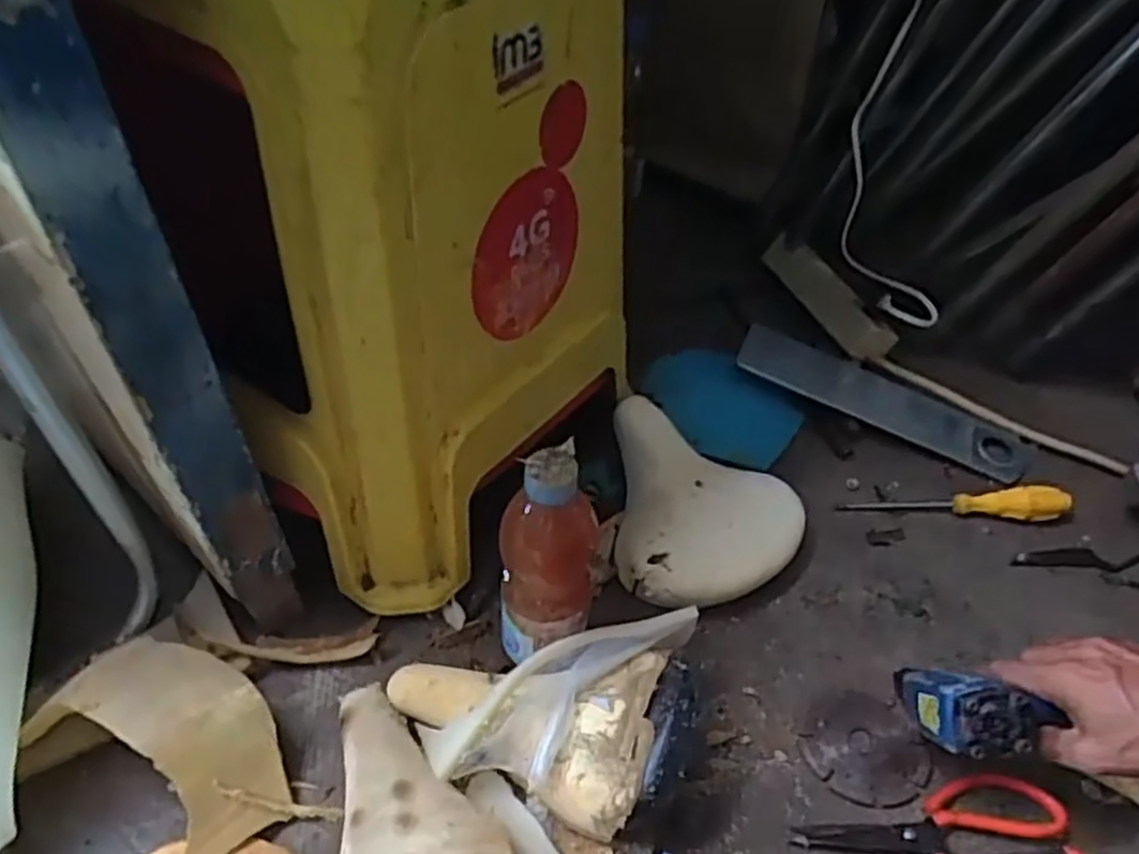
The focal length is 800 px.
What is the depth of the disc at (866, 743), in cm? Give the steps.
Opposite edges: (800, 750), (930, 750)
True span ≈ 10.2 cm
Span in the image = 930 - 800 = 130 px
Distance from the camera = focal length · true span / span in the image = 800 · 10.2 / 130 = 62.8 cm
